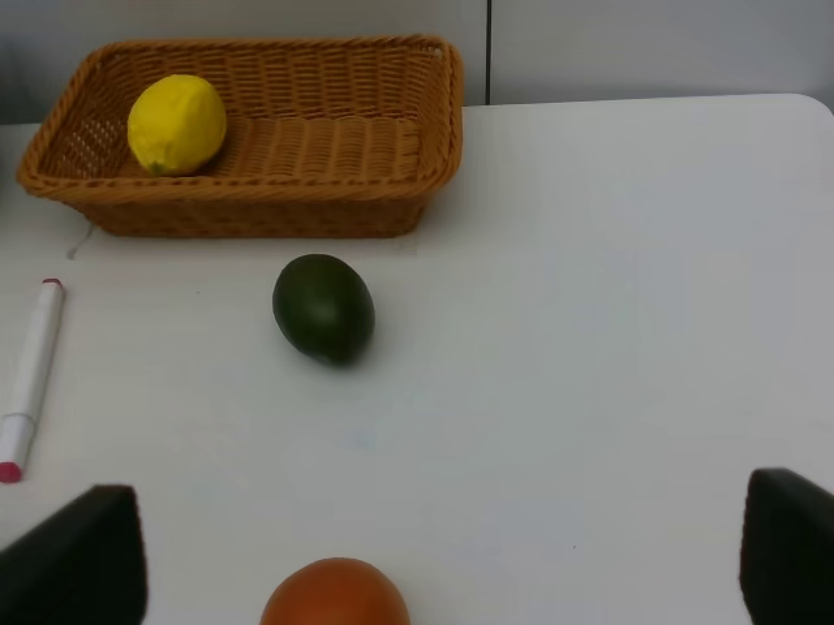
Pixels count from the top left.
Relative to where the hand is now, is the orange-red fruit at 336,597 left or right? left
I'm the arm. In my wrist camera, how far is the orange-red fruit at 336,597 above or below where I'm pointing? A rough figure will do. 163 millimeters down
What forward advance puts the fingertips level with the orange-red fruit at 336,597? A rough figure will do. 165 millimeters
